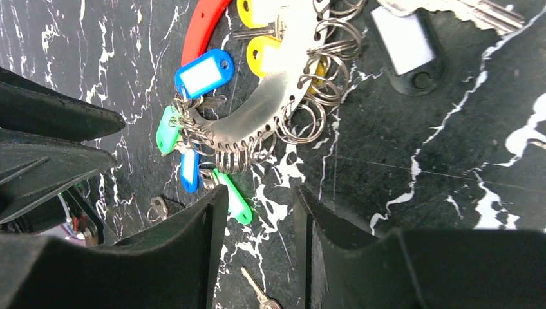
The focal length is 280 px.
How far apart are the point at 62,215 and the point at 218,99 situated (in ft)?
1.357

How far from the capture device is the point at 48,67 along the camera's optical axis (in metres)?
0.355

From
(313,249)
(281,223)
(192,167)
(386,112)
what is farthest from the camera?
(192,167)

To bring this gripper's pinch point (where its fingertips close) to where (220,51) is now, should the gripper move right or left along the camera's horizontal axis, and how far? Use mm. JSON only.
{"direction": "left", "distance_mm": 25}

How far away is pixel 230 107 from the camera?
0.615 feet

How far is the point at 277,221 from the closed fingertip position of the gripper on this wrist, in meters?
0.052

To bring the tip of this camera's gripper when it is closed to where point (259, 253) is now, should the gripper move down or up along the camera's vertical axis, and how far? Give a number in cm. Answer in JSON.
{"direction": "down", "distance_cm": 5.6}

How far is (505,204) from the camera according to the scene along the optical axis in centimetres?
11.3

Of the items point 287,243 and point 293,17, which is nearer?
point 293,17

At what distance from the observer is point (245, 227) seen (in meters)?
0.216

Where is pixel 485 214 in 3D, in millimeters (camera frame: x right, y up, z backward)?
(91, -24, -118)

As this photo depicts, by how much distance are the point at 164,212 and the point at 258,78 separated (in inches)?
6.97

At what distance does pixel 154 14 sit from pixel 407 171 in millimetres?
203

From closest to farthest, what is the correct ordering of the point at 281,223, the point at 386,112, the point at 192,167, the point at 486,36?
the point at 486,36 < the point at 386,112 < the point at 281,223 < the point at 192,167

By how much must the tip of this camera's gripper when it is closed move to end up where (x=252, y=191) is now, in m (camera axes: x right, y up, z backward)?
(-0.007, -0.007, -0.050)

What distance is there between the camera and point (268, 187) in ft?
0.618

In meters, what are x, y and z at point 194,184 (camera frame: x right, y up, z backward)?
(-0.066, -0.022, -0.231)

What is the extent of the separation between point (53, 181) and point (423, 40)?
0.221m

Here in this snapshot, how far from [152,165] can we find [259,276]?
14.5 cm

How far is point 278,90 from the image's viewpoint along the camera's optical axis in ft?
0.497

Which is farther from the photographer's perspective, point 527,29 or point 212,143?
point 212,143

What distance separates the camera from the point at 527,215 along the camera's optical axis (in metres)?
0.110

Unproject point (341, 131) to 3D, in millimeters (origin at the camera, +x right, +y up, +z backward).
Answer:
(36, 14, -146)

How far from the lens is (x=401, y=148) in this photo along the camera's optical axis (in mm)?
131

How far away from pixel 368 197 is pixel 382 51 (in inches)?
2.86

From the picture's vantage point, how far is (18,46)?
15.61 inches
